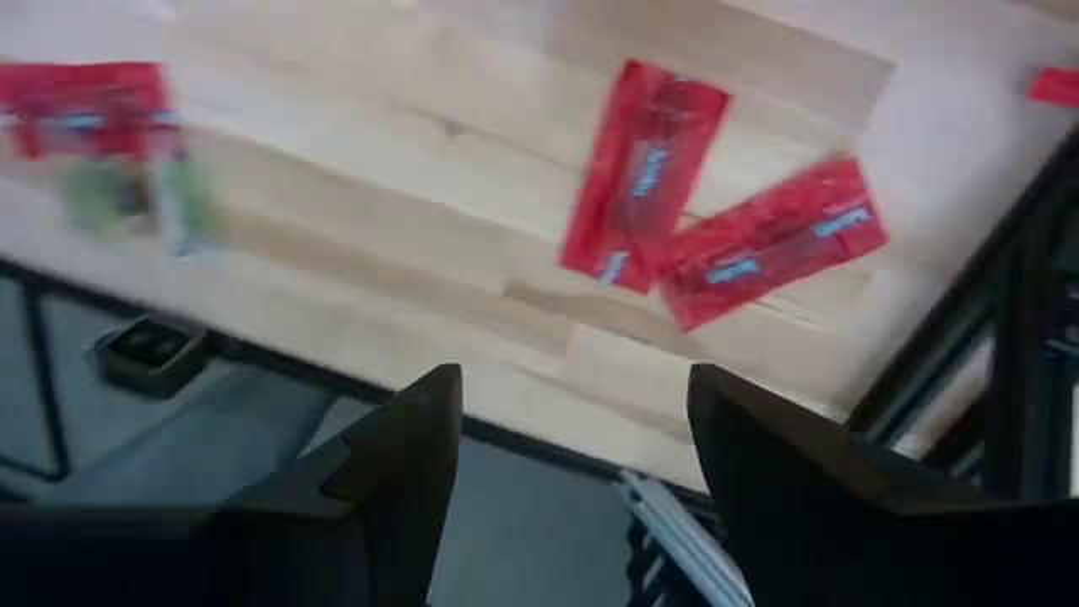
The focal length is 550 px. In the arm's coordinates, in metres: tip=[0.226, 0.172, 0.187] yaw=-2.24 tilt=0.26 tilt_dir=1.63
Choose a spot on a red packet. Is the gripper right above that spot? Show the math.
Red packet: pixel (665, 108)
Going straight down, the gripper lands at: (635, 141)
Error right in the image ≈ 0.013 m
Error up in the image ≈ 0.018 m
Image right, in the arm's axes = (cos(yaw), sin(yaw)) = (cos(-2.24), sin(-2.24)) = (-0.620, -0.784)
Image up, in the arm's axes = (-sin(yaw), cos(yaw)) = (0.784, -0.620)
Move = error right × image right + error up × image up = 0.013 × (-0.620, -0.784) + 0.018 × (0.784, -0.620) = (0.006, -0.021) m
Goal = tip + move = (0.226, 0.172) + (0.006, -0.021) = (0.232, 0.151) m
Distance to move = √(0.006² + (-0.021)²) = 0.022 m
Lined up (within 0.02 m)? 0.022 ≥ 0.02, so no
